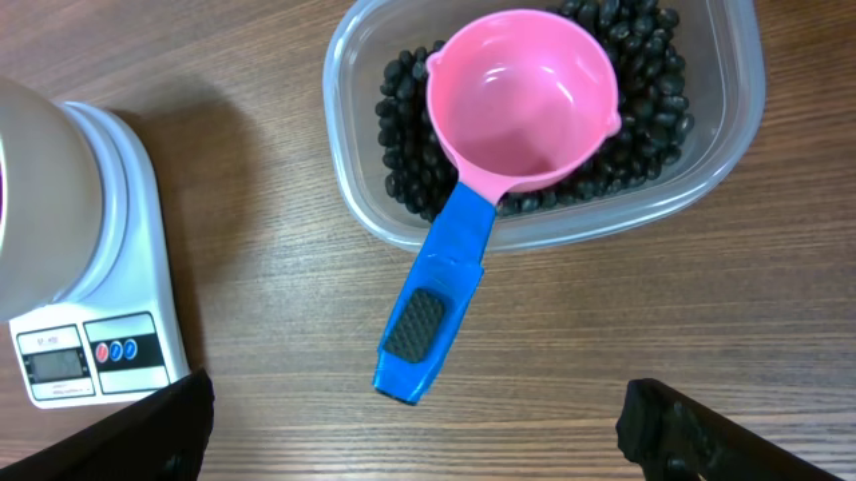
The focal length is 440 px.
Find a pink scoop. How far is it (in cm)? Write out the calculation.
Pixel: (522, 82)
Endpoints: (437, 135), (608, 61)
Span in the image = √((608 - 437)² + (135 - 61)²) = 186 px
Real span ≈ 7.5 cm
Depth = focal length × real span / span in the image = 440 × 7.5 / 186 = 17.7 cm
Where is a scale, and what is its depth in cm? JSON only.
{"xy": [99, 349], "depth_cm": 30.6}
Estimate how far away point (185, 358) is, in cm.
29.9
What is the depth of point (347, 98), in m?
0.192
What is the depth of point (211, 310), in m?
0.301
